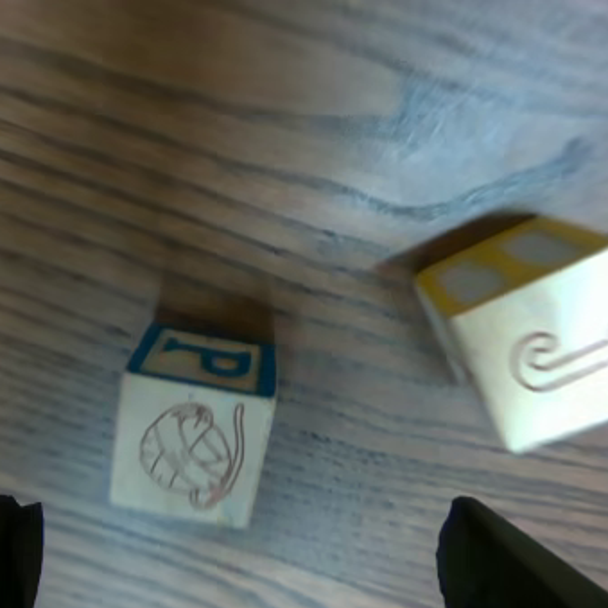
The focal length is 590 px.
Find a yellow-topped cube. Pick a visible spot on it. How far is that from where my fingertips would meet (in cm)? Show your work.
Where the fingertips would meet: at (214, 530), depth ≈ 9.5 cm
Yellow-topped cube: at (544, 341), depth ≈ 9.9 cm
Ahead = object depth − fingertip depth = 9.9 − 9.5 = 0.4 cm
Right of the fingertips ≈ 5.6 cm
Down from the fingertips ≈ -3.1 cm
Total distance = √(ahead² + right² + down²) = √(0.4² + 5.6² + (-3.1)²) = 6.4 cm
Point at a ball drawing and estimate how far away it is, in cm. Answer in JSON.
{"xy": [196, 431], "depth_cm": 11.1}
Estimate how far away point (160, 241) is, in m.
0.130
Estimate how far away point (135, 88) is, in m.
0.120
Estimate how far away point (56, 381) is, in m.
0.144
